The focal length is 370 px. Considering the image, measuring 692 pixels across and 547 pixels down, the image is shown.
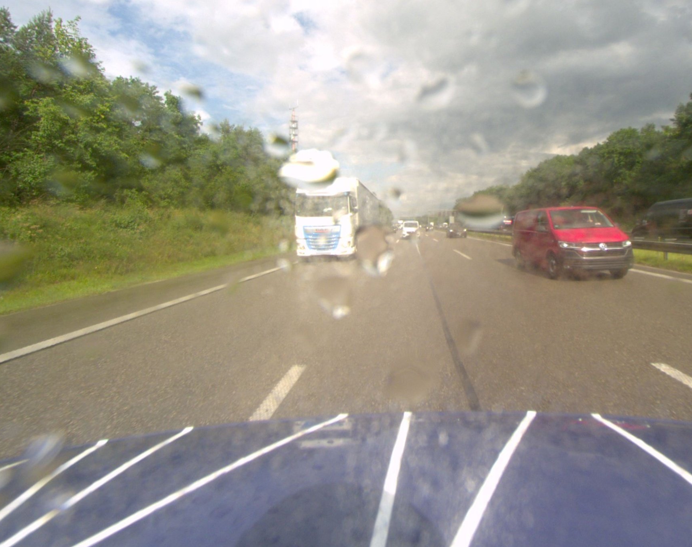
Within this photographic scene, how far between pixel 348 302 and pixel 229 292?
391cm

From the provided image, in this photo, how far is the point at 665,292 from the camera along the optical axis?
719 centimetres

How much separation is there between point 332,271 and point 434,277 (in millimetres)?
4075

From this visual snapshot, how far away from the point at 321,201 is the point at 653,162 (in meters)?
62.2

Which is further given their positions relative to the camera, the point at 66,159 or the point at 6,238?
the point at 66,159

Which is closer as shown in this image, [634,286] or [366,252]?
[634,286]

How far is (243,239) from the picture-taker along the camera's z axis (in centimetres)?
2748

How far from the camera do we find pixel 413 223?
41347mm

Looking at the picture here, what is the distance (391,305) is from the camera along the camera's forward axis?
25.1 feet

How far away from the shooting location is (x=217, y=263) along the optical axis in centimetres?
1939

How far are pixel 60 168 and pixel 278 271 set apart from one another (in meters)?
12.9

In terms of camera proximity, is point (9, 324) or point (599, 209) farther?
point (599, 209)

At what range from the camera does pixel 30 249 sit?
13.7 metres

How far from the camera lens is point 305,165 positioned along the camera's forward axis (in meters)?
58.2

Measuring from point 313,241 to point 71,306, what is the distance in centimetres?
834

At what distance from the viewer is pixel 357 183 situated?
18.2m

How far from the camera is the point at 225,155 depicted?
37181 millimetres

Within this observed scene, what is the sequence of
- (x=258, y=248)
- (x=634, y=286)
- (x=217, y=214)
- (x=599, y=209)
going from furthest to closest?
1. (x=599, y=209)
2. (x=217, y=214)
3. (x=258, y=248)
4. (x=634, y=286)

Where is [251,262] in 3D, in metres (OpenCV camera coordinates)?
(-4.73, -0.72, 20.48)

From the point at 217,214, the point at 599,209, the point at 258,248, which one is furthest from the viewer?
the point at 599,209

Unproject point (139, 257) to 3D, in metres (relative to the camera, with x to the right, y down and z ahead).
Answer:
(-8.53, -0.83, 17.45)

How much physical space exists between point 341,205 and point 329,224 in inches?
62.3

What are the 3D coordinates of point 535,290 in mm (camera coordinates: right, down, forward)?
(4629, 431, 8294)
